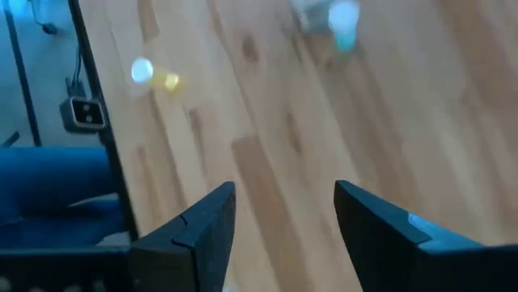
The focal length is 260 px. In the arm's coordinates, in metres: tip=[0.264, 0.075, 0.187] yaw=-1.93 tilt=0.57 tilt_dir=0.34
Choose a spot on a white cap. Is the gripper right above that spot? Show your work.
White cap: pixel (142, 66)
Going straight down, the gripper lands at: (340, 175)
Error right in the image ≈ -0.216 m
Error up in the image ≈ 0.127 m
Image right, in the arm's axes = (cos(yaw), sin(yaw)) = (cos(-1.93), sin(-1.93)) = (-0.352, -0.936)
Image up, in the arm's axes = (-sin(yaw), cos(yaw)) = (0.936, -0.352)
Move = error right × image right + error up × image up = -0.216 × (-0.352, -0.936) + 0.127 × (0.936, -0.352) = (0.195, 0.157) m
Goal = tip + move = (0.264, 0.075) + (0.195, 0.157) = (0.459, 0.232) m
Distance to move = √(0.195² + 0.157²) = 0.250 m
Lined up (within 0.02 m)? 0.250 ≥ 0.02, so no
